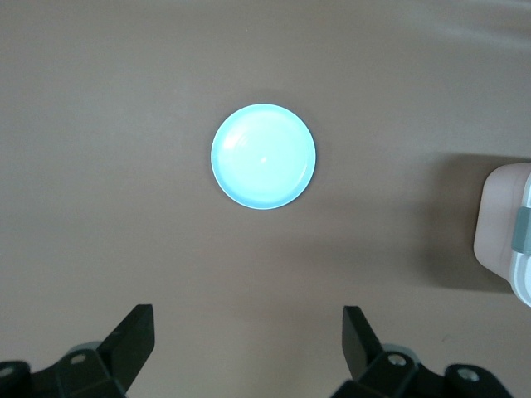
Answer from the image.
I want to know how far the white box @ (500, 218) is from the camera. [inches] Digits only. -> 20.3
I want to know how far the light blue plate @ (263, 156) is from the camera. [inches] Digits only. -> 23.0
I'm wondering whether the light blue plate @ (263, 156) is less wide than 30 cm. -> yes
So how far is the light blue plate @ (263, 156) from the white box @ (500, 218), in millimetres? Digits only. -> 406
